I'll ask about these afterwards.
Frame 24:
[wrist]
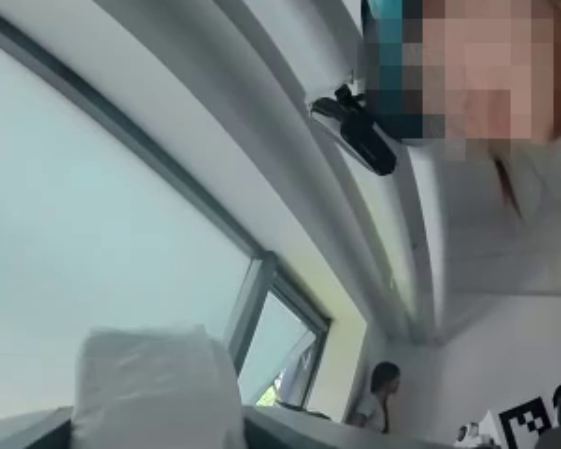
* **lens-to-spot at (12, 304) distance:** 51.0 centimeters
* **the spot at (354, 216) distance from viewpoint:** 150.3 centimeters
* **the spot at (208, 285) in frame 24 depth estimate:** 120.1 centimeters
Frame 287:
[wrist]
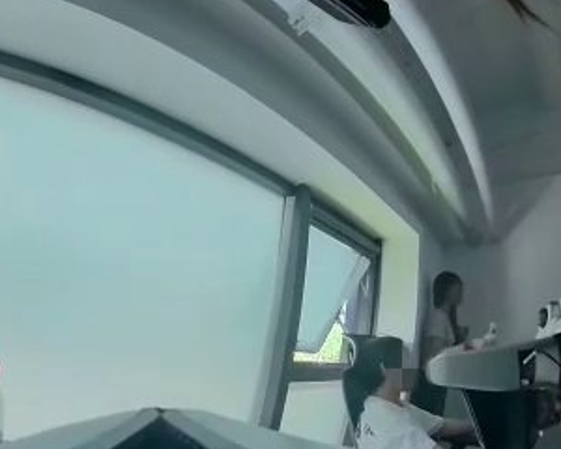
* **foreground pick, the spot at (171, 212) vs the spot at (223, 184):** The spot at (171, 212)
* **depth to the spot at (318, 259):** 177.9 centimeters
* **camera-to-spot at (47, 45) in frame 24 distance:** 61.2 centimeters
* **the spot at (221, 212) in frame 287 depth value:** 116.6 centimeters
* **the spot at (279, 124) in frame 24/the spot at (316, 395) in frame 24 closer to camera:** The spot at (279, 124) in frame 24
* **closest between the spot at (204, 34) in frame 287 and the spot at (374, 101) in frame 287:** The spot at (204, 34) in frame 287
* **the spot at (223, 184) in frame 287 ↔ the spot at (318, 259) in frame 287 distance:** 83.2 centimeters
